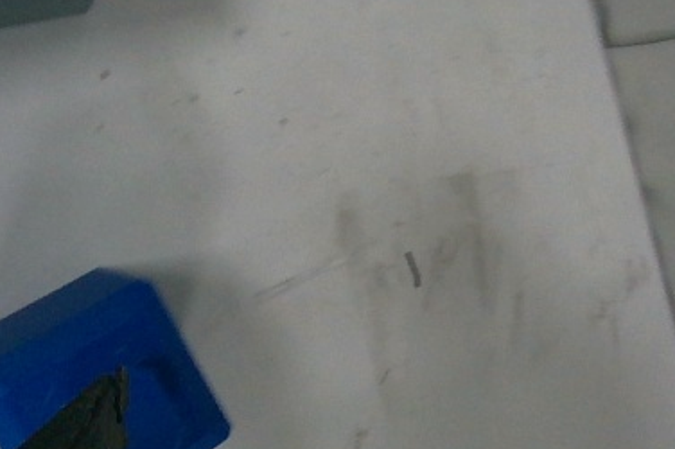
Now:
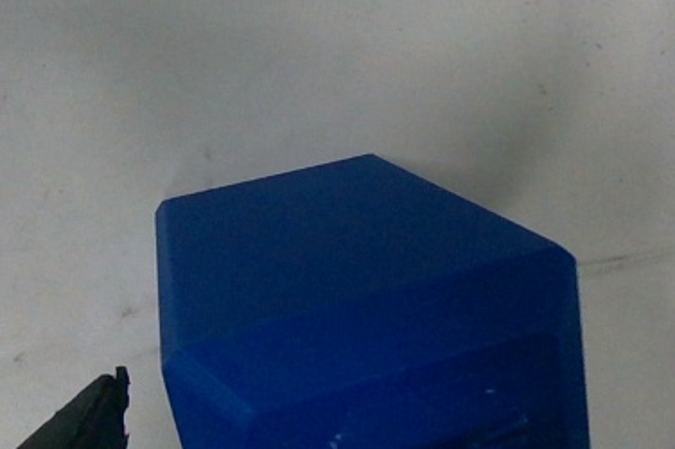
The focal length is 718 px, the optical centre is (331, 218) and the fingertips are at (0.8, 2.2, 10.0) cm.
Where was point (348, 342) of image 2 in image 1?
[49, 351]
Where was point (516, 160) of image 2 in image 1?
[198, 242]
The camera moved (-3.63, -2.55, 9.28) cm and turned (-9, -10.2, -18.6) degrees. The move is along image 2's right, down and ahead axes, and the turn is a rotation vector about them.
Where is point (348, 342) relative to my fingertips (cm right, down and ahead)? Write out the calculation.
Same point in image 1: (49, 351)
Lens distortion: small
With the camera's turn undone = (49, 351) rotated by (9, 10.2, 18.6) degrees = (180, 164)
Shift in y = 164 - 342 = -178 px
Pixels from centre = 164 - 218 = -54 px
Depth = (focal length · move down - pixels from centre · move ahead) / shift = (718 · (-2.55) - (-54) · 9.28) / (-178) = (-1830.9 - (-501.12)) / (-178) = -1329.78 / (-178) = 7.5 cm
Right of the camera = (x - centre x) · depth / focal length = (348 - 331) · 7.5 / 718 = 0.2 cm
Down from the camera = (y - centre y) · depth / focal length = (342 - 218) · 7.5 / 718 = 1.3 cm
From the fingertips = (right, down, depth) - fingertips = (0.2, 1.3, 7.5) - (0.8, 2.2, 10.0) = (-0.6, -0.9, -2.5) cm
Would the fingertips close on that exact spot? no
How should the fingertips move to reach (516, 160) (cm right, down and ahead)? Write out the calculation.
Same point in image 1: (198, 242)
Lens distortion: small
With the camera's turn undone = (198, 242) rotated by (9, 10.2, 18.6) degrees = (342, 108)
Shift in x = 342 - 516 = -174 px
Pixels from centre = 342 - 331 = 11 px
Depth = (focal length · move right - pixels from centre · move ahead) / shift = (718 · (-3.63) - 11 · 9.28) / (-174) = (-2606.34 - 102.08) / (-174) = -2708.42 / (-174) = 15.6 cm
Right of the camera = (x - centre x) · depth / focal length = (516 - 331) · 15.6 / 718 = 4.0 cm
Down from the camera = (y - centre y) · depth / focal length = (160 - 218) · 15.6 / 718 = -1.3 cm
From the fingertips = (right, down, depth) - fingertips = (4.0, -1.3, 15.6) - (0.8, 2.2, 10.0) = (3.2, -3.5, 5.6) cm
Would the fingertips close on that exact spot? no
